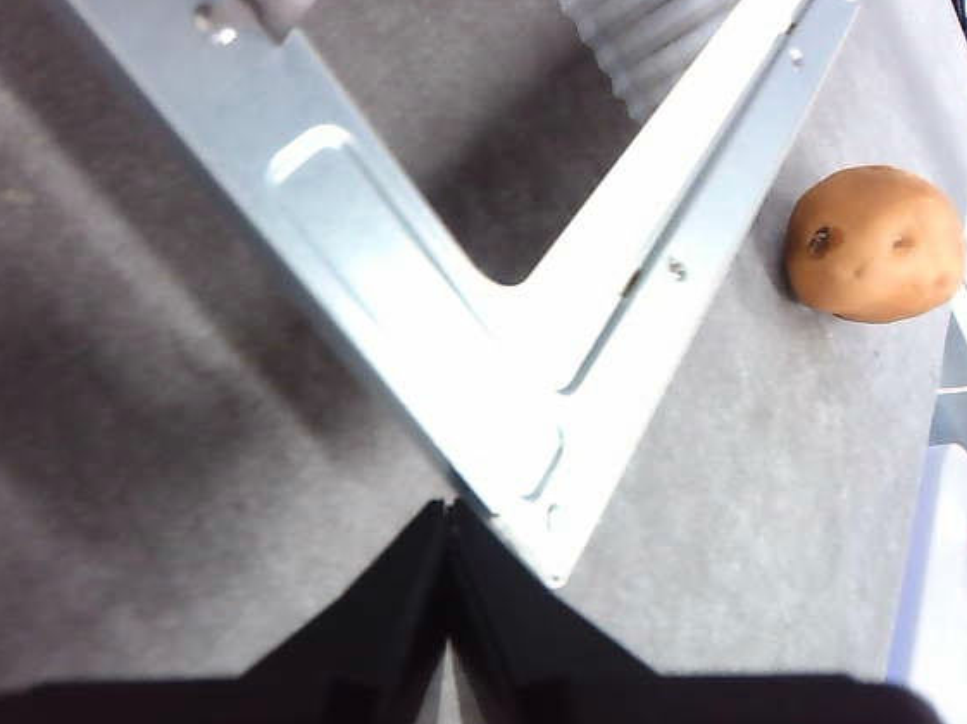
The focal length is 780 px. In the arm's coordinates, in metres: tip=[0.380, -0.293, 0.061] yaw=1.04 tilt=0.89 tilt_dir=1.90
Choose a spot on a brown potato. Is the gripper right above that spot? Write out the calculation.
Brown potato: at (874, 245)
Where the gripper would land: (302, 564)
Gap right in the picture ≈ 0.218 m
Gap up in the picture ≈ 0.119 m
Picture right, in the arm's axes = (cos(yaw), sin(yaw)) = (cos(1.04), sin(1.04)) = (0.506, 0.862)
Picture up, in the arm's axes = (-sin(yaw), cos(yaw)) = (-0.862, 0.506)
Move = gap right · picture right + gap up · picture up = 0.218 · (0.506, 0.862) + 0.119 · (-0.862, 0.506) = (0.008, 0.248) m
New position = tip + move = (0.380, -0.293) + (0.008, 0.248) = (0.388, -0.045) m
Length of the move = √(0.008² + 0.248²) = 0.248 m
Lined up (within 0.02 m)? 0.248 ≥ 0.02, so no
